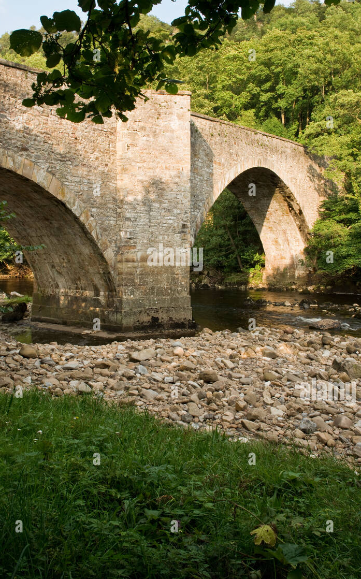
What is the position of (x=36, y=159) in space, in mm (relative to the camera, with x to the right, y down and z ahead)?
(-2806, -2530, 9162)

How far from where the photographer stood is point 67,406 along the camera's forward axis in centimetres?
412

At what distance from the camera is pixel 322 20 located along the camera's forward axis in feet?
103

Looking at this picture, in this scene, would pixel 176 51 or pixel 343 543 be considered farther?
pixel 176 51

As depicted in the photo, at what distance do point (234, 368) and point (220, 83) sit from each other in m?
22.6

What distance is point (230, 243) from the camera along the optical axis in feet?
84.0

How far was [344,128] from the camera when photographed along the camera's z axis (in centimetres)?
1977

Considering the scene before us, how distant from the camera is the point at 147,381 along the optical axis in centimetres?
625

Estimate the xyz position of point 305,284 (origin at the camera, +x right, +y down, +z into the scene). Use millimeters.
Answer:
(5689, -253, 21659)

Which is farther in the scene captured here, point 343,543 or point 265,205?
point 265,205

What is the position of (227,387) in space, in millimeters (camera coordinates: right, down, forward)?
(594, 1237, 6005)

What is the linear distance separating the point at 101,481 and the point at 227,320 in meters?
10.7

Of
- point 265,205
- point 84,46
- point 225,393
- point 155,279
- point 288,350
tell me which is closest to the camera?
point 84,46

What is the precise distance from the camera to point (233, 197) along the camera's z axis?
82.2 ft

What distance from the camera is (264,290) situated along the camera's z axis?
21690mm

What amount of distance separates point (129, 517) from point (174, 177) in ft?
31.2

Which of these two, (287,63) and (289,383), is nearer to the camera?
(289,383)

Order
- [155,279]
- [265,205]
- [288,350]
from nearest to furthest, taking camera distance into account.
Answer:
1. [288,350]
2. [155,279]
3. [265,205]

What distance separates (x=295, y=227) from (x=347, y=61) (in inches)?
352

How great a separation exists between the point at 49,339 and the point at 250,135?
9.93m

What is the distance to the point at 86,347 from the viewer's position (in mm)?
8703

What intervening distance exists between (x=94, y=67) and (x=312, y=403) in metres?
4.33

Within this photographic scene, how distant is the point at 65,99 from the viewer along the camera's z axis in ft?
7.62
